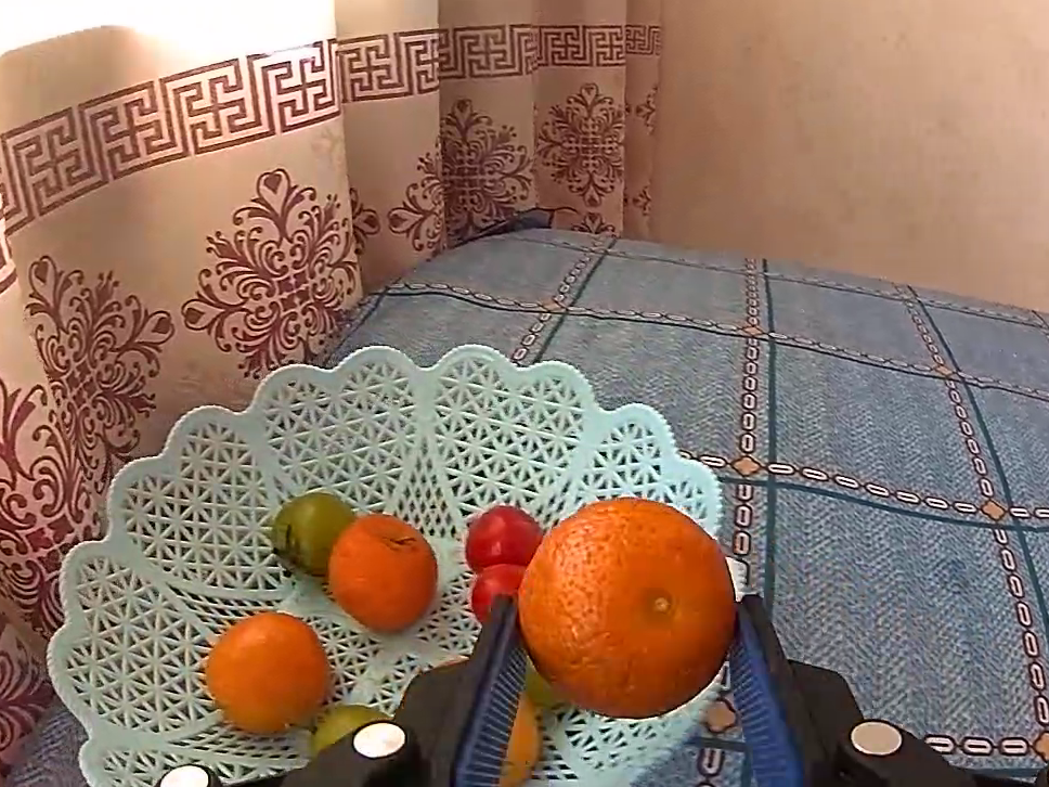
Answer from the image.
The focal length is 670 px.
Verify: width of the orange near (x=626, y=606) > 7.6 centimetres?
no

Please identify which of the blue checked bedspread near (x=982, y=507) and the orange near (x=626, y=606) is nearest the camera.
orange

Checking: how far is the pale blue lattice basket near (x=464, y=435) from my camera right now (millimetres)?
272

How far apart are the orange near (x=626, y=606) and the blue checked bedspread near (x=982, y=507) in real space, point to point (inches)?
10.3

